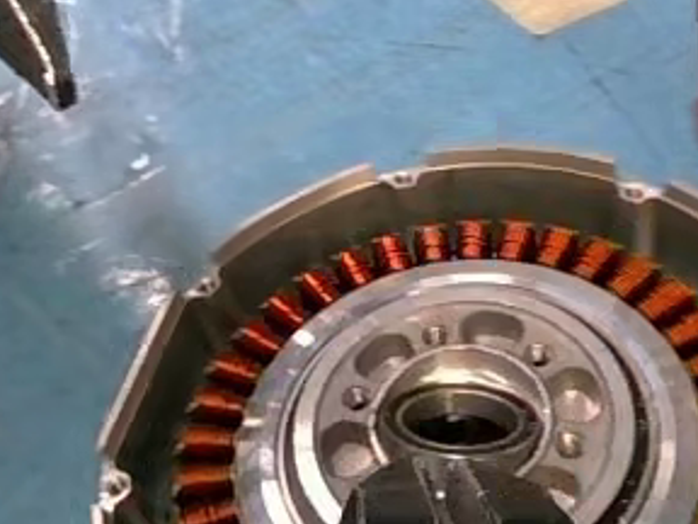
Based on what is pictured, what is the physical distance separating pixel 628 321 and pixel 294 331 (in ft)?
0.14

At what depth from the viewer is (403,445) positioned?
0.12 m

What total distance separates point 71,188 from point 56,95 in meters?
0.10

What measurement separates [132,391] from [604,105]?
0.395ft

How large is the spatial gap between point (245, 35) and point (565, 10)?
0.07 meters

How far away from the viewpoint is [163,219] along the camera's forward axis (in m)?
0.20

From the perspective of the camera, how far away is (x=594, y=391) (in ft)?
0.37

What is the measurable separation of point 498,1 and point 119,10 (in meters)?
0.10

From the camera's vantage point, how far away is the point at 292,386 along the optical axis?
12.2 centimetres

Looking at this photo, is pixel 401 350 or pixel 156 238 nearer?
pixel 401 350

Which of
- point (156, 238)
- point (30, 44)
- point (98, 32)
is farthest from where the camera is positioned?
point (98, 32)

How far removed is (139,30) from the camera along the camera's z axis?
0.25 m

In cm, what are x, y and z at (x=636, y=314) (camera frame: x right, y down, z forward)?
(3.6, 0.7, 11.9)

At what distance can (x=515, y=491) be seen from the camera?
0.08 meters

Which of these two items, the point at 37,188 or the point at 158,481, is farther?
the point at 37,188

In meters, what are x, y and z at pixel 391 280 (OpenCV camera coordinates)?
(0.006, 0.003, 0.130)

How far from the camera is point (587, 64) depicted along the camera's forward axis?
20.8cm

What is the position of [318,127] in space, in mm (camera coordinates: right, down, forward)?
(-7, -28, 211)

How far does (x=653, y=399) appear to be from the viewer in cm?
11.1

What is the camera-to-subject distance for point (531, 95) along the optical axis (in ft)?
0.67

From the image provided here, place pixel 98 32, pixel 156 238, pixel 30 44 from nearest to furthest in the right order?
pixel 30 44
pixel 156 238
pixel 98 32
